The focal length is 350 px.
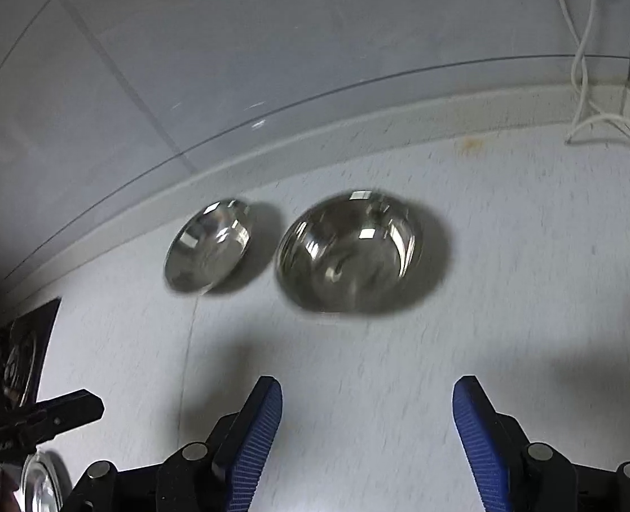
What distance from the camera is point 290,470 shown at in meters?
0.232

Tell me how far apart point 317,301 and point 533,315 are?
0.178 meters

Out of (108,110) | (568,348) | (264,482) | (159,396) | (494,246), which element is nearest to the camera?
(568,348)

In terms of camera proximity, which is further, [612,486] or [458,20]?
[458,20]

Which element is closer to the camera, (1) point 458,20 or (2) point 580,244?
(2) point 580,244

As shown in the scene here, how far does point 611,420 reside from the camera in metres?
0.156

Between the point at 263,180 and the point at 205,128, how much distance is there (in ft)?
0.339

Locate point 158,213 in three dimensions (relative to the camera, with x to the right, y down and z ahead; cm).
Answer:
(-24.3, -6.9, 50.1)

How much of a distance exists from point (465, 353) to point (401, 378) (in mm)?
52

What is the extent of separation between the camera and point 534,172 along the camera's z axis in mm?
297

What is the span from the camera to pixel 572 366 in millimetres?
191

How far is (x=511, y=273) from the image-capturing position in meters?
0.251

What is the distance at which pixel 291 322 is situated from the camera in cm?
30.7

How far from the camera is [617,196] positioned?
0.804 feet

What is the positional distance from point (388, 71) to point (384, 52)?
0.080 ft

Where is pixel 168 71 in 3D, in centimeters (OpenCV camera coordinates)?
(-17.3, -21.4, 33.9)

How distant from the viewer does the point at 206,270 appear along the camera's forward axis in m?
0.387

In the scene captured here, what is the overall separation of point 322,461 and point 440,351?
4.79 inches

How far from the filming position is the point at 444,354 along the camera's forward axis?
0.237 meters

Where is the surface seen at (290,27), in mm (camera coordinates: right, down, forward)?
(-33, -233, 301)

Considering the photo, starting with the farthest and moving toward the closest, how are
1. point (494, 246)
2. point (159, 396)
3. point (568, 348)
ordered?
1. point (159, 396)
2. point (494, 246)
3. point (568, 348)

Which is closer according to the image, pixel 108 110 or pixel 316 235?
pixel 316 235
